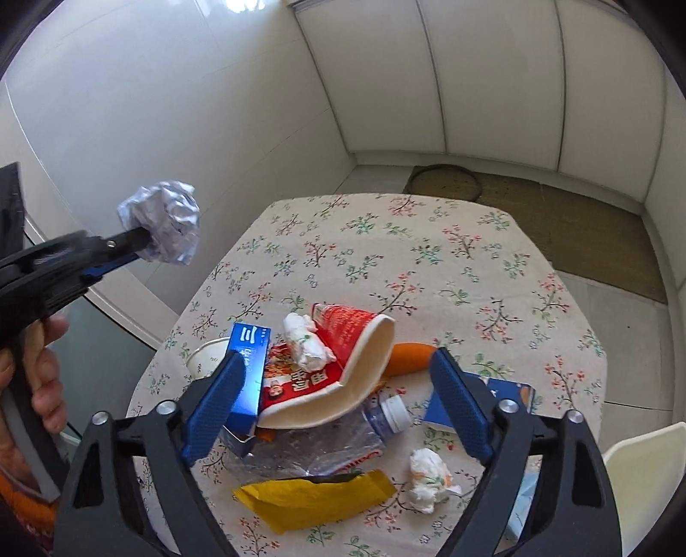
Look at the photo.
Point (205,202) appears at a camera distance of 54.2 centimetres.
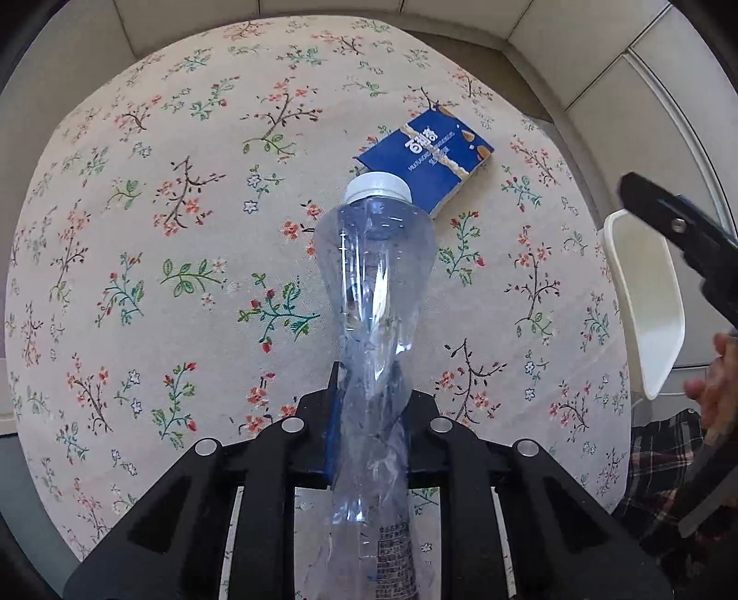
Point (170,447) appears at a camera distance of 12.1 centimetres.
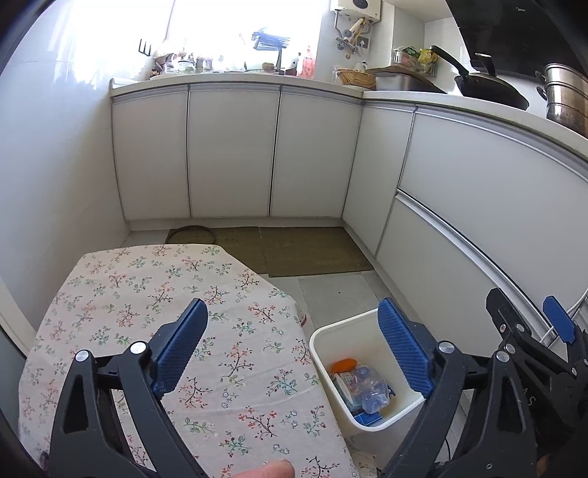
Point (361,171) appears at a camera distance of 101.6 centimetres.
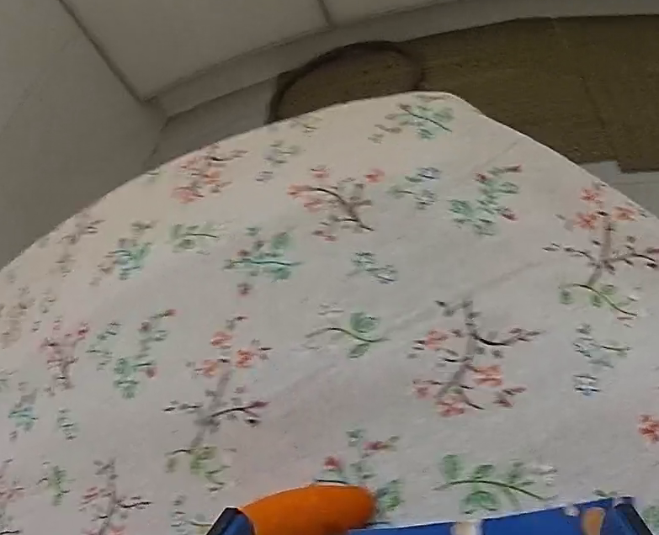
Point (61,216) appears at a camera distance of 73.0 centimetres.
